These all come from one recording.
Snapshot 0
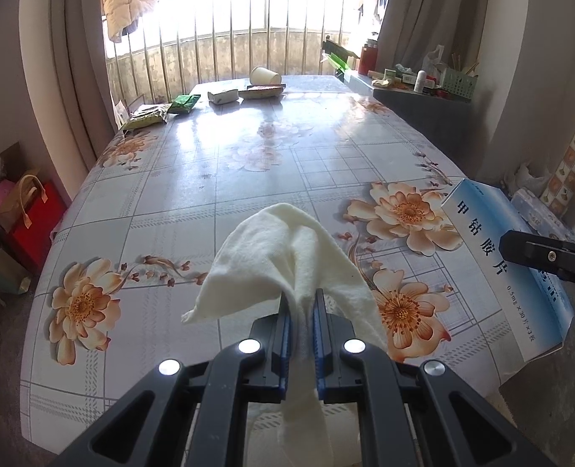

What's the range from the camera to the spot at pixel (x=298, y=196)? 0.273 m
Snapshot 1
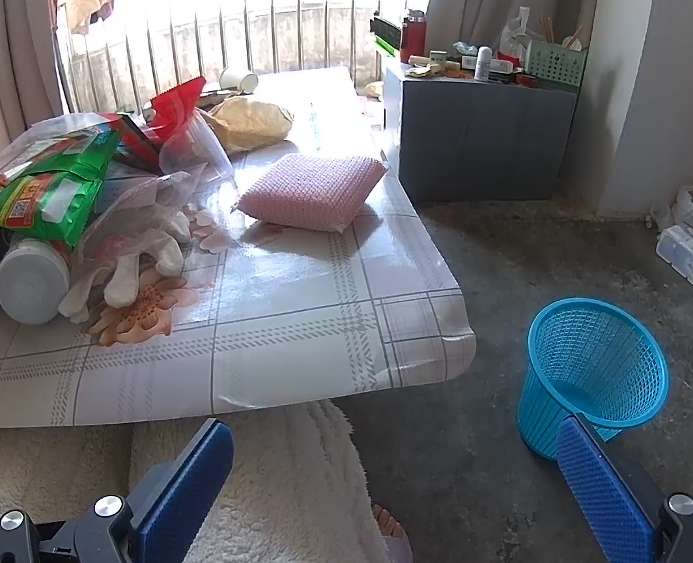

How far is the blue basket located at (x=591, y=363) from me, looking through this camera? 0.655 m
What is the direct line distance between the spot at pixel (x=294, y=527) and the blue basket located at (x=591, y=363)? 0.676 m
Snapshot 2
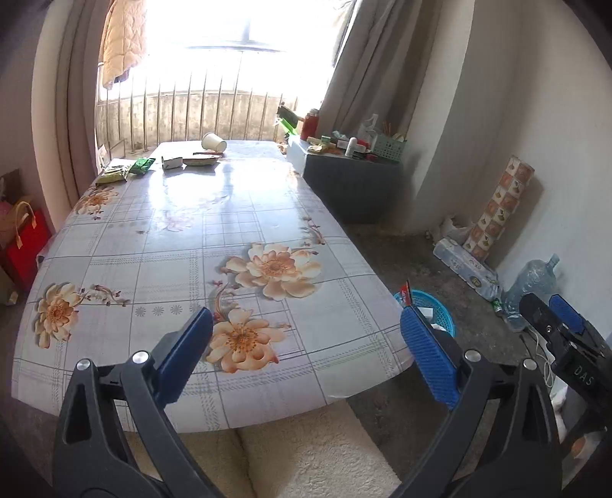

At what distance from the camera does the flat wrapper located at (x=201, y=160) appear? 0.557 m
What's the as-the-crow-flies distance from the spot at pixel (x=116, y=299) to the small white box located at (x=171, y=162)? 0.430 m
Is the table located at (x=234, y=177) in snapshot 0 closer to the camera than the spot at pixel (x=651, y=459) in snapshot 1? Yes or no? Yes
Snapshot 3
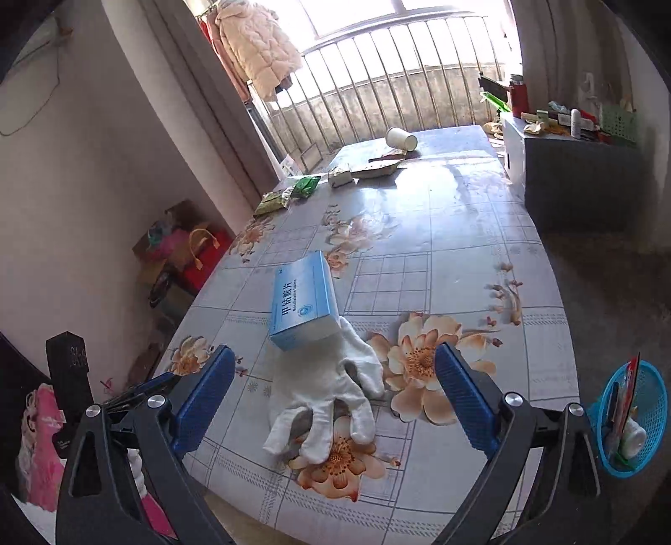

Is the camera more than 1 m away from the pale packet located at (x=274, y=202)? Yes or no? No
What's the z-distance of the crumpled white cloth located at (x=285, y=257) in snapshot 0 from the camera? 0.120 m
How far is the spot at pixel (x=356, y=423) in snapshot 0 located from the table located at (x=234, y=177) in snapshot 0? 0.276 m
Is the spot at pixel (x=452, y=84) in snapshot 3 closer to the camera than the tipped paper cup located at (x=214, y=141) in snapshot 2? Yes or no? No
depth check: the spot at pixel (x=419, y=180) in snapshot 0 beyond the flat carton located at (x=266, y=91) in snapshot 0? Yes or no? No
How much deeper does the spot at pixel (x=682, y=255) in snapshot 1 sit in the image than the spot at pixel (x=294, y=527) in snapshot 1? 0.738 m
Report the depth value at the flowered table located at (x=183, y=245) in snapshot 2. 0.328 m
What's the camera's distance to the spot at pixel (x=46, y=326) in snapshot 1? 0.263 m
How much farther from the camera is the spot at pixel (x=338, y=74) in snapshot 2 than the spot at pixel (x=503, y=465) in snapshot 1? 0.436 m
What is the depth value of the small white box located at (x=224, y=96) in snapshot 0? 0.483 m
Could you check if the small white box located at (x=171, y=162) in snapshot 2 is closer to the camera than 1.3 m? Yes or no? Yes
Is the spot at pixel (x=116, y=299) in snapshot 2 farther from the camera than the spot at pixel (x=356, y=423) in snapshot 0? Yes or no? Yes
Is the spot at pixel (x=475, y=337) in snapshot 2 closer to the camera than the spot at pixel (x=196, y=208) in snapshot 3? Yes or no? Yes
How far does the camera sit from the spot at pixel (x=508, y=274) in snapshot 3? 0.243 m
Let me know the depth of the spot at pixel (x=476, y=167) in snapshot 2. 1.268 m
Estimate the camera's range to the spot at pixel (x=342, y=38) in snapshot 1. 2.021 m
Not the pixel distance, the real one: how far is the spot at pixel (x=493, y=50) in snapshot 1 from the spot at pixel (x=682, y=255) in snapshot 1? 0.933 m
